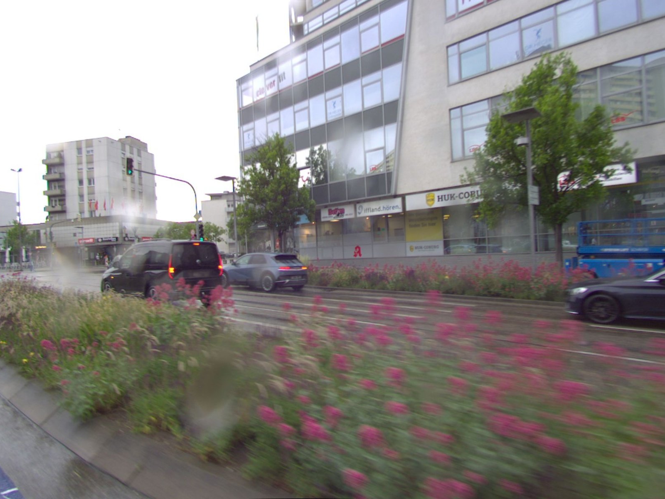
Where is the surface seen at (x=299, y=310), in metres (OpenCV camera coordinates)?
(-0.84, 1.47, 10.21)

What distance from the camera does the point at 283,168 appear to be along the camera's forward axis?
88.4 ft

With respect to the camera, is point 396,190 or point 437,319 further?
point 396,190

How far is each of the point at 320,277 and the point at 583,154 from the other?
11065 mm

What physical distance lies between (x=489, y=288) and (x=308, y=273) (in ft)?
21.7

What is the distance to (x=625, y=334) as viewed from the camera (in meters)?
8.84

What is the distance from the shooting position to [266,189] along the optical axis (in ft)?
85.6

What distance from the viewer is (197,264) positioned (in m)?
10.3

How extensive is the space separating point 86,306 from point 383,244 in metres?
23.5

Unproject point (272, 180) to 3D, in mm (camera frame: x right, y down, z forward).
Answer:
(-4167, -4598, 28314)

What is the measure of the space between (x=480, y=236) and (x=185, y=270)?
1921 cm

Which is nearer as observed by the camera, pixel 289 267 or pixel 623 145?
pixel 289 267

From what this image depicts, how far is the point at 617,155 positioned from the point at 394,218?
56.6ft

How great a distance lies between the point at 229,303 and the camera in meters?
11.8

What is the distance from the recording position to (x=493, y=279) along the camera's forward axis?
14.0 m

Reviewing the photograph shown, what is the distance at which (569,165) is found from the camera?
16.9 m

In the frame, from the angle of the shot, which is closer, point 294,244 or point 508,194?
point 508,194

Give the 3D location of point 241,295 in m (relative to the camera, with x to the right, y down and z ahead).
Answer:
(-3.24, 1.58, 14.51)

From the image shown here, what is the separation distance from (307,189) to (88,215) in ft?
215

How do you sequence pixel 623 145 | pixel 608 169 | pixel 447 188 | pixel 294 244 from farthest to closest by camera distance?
pixel 294 244
pixel 447 188
pixel 623 145
pixel 608 169

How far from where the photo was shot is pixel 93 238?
66909mm

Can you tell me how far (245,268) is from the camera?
1736cm

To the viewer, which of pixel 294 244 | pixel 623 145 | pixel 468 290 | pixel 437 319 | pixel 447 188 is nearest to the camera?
pixel 437 319
